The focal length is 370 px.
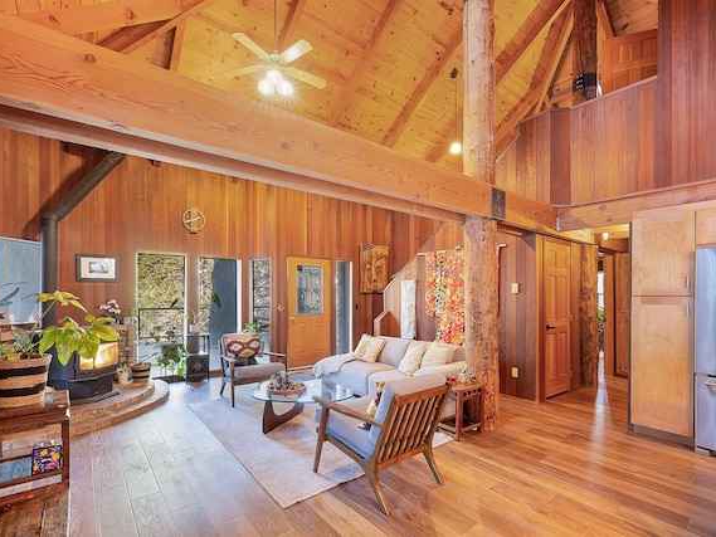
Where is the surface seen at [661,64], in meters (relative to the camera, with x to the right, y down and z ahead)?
(3.26, -2.19, 4.06)

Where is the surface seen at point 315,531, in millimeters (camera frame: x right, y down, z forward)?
(-258, 1577, 2246)

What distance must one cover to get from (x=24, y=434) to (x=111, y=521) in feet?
7.09

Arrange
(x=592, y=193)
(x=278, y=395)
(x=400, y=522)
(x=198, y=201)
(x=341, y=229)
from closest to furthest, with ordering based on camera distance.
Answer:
(x=400, y=522) → (x=278, y=395) → (x=592, y=193) → (x=198, y=201) → (x=341, y=229)

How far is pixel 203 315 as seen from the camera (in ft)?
21.7

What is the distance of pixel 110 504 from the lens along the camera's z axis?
249 cm

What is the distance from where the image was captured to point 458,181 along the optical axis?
3436 mm

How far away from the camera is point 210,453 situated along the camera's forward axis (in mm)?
3256

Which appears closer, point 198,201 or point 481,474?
point 481,474

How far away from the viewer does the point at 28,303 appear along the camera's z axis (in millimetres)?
4902

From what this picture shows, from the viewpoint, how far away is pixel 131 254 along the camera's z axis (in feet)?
19.0

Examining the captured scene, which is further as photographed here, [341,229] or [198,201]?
[341,229]

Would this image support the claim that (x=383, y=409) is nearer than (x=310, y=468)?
Yes

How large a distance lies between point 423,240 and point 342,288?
218 cm

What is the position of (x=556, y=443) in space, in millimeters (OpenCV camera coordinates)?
(1881, 1656, 3569)

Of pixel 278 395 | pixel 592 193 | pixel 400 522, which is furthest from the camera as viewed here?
pixel 592 193

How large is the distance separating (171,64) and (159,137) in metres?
3.87

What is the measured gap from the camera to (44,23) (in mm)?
3442

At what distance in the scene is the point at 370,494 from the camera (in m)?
2.65

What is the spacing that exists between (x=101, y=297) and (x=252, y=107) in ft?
15.8

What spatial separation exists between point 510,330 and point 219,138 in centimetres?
440

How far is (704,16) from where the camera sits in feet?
12.4

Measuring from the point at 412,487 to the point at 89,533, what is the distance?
206 centimetres
